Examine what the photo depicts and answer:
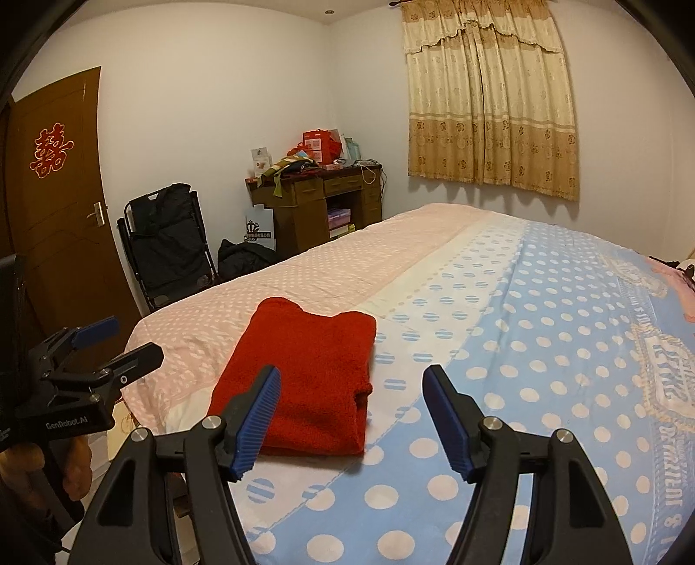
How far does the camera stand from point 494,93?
1.357 meters

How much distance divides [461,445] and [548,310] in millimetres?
504

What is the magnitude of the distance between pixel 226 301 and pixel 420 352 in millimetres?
403

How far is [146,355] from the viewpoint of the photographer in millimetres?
170

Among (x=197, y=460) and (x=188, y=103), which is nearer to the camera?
(x=197, y=460)

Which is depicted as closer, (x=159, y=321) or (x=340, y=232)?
(x=159, y=321)

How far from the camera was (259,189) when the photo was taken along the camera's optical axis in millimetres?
1850

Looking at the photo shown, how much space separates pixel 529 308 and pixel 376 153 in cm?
236.6

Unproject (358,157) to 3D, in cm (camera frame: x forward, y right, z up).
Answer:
(241.0, 9.4, 142.2)

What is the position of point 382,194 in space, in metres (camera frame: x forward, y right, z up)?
(2.485, 0.328, 1.039)

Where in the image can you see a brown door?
(56, 195)

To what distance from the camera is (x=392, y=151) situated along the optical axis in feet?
7.268

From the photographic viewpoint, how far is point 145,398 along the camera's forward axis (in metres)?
0.300

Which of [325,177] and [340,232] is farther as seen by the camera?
[340,232]

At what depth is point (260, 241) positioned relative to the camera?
2014mm

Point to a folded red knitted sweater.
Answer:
(304, 373)

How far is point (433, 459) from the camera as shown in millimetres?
222

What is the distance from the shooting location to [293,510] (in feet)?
0.586

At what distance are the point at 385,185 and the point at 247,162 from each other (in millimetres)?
1304
